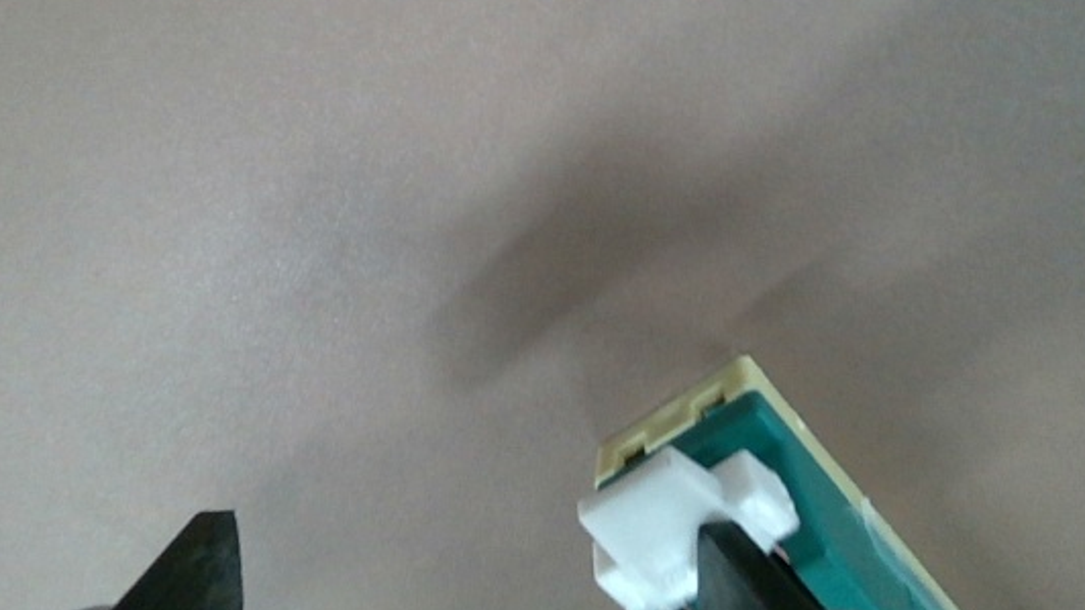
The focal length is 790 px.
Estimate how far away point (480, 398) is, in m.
0.192
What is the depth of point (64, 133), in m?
0.190
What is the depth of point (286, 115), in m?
0.179
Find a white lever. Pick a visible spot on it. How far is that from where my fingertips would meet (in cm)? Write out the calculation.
Where the fingertips would meet: pixel (473, 521), depth ≈ 16.4 cm
White lever: pixel (674, 527), depth ≈ 14.2 cm
Ahead = object depth − fingertip depth = 14.2 − 16.4 = -2.2 cm
Right of the fingertips ≈ 3.8 cm
Down from the fingertips ≈ -0.7 cm
Straight-line distance = √(ahead² + right² + down²) = √((-2.2)² + 3.8² + (-0.7)²) = 4.4 cm
